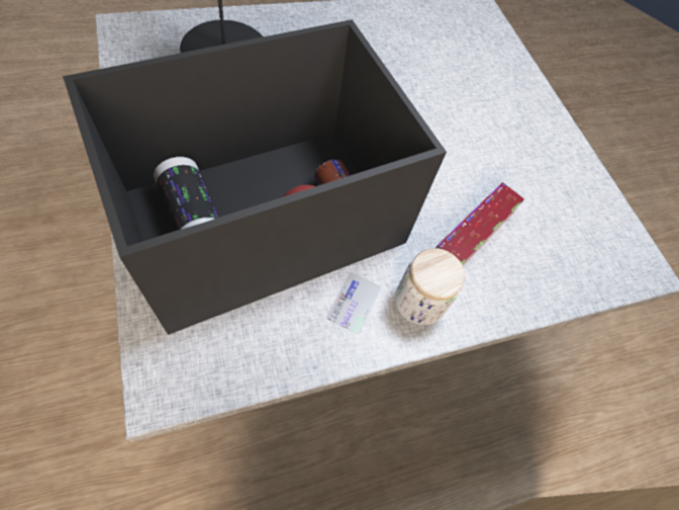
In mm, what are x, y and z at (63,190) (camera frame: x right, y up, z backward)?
(-993, 230, -1740)

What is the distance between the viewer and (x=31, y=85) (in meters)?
1.963

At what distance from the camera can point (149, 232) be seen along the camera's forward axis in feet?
2.362

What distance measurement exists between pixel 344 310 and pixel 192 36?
2.022 feet

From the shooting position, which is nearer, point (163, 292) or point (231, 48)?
point (163, 292)

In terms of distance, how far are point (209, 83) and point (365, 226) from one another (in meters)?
0.286

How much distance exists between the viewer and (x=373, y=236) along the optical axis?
26.76 inches

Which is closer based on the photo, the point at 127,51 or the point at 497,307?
the point at 497,307

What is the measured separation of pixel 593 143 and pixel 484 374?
1294 millimetres

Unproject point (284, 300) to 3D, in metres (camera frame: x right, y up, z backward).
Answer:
(-0.079, -0.066, -0.692)

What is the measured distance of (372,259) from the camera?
74.0 centimetres

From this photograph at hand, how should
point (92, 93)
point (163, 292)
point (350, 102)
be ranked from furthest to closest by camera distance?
point (350, 102), point (92, 93), point (163, 292)

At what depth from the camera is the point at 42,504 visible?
1272 millimetres

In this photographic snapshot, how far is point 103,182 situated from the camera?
49.8cm

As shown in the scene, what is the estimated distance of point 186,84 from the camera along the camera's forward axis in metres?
0.634

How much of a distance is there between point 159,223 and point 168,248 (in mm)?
271

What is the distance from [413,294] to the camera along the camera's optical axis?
2.069ft
